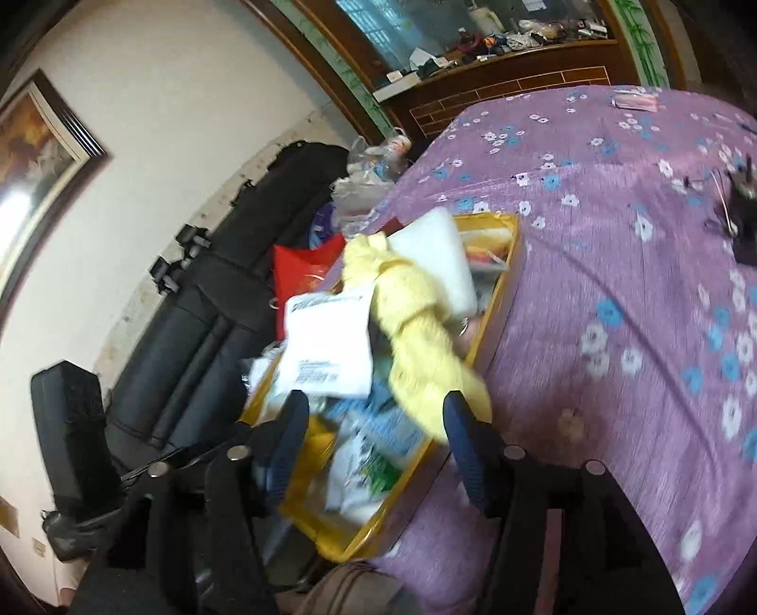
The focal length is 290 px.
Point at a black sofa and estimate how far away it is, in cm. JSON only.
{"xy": [199, 322], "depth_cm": 94.6}
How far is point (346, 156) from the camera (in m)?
1.312
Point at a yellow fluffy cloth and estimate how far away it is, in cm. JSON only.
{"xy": [417, 322], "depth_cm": 16.1}
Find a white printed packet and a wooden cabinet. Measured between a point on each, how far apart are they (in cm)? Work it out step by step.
White printed packet: pixel (327, 341), depth: about 18.3 cm
Wooden cabinet: pixel (511, 90), depth: about 79.6 cm
Offset in the image plane: about 109.2 cm
Depth offset = 79.6 - 18.3 = 61.3 cm
Straight-line distance = sqrt(offset in the image plane^2 + depth offset^2) = sqrt(109.2^2 + 61.3^2) = 125.2 cm
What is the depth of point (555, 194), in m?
0.261
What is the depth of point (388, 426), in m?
0.178
